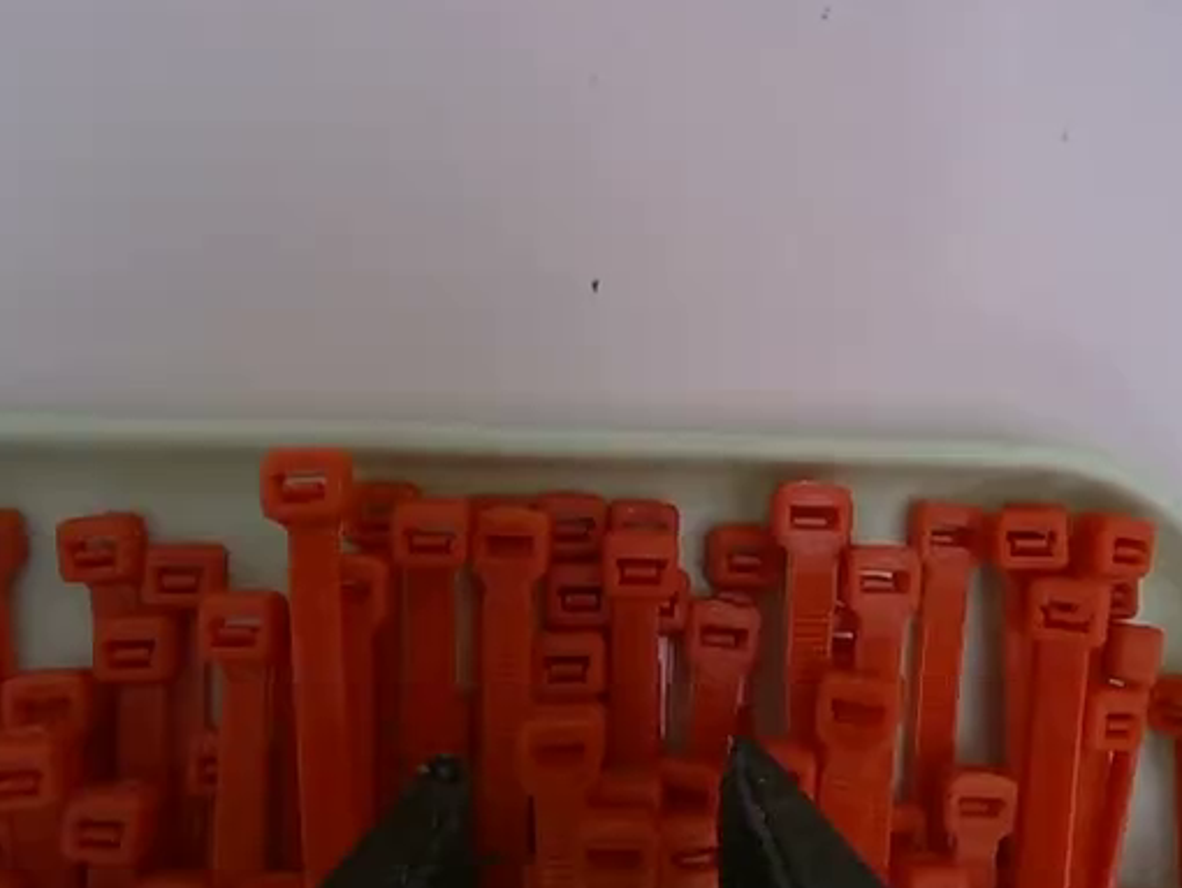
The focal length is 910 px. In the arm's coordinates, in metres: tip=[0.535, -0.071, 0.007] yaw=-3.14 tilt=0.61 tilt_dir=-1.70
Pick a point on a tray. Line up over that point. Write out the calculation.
Tray: at (186, 474)
Going straight down, the gripper lands at: (590, 773)
Offset right in the image ≈ -0.050 m
Offset up in the image ≈ 0.036 m
Image right, in the arm's axes = (cos(yaw), sin(yaw)) = (cos(-3.14), sin(-3.14)) = (-1.000, -0.002)
Image up, in the arm's axes = (-sin(yaw), cos(yaw)) = (0.002, -1.000)
Move = offset right · image right + offset up · image up = -0.050 · (-1.000, -0.002) + 0.036 · (0.002, -1.000) = (0.050, -0.036) m
Goal = tip + move = (0.535, -0.071) + (0.050, -0.036) = (0.585, -0.107) m
Distance to move = √(0.050² + (-0.036)²) = 0.062 m
Lined up to begin with (within 0.02 m)? 0.062 ≥ 0.02, so no
